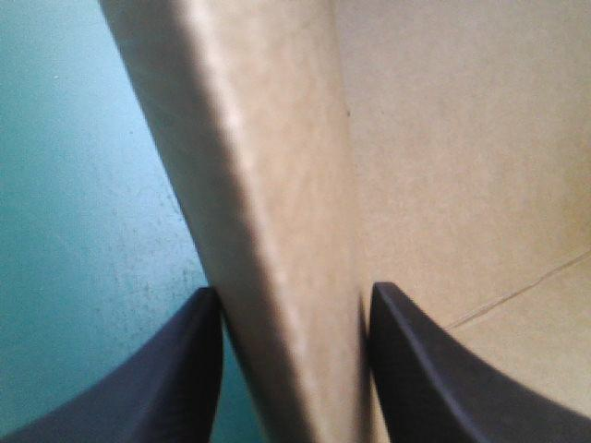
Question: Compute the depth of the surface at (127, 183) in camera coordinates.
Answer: 41.2 centimetres

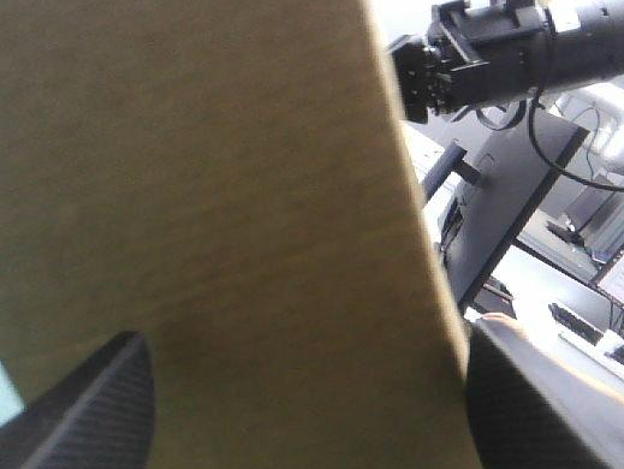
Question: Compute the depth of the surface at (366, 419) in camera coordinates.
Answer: 12.8 centimetres

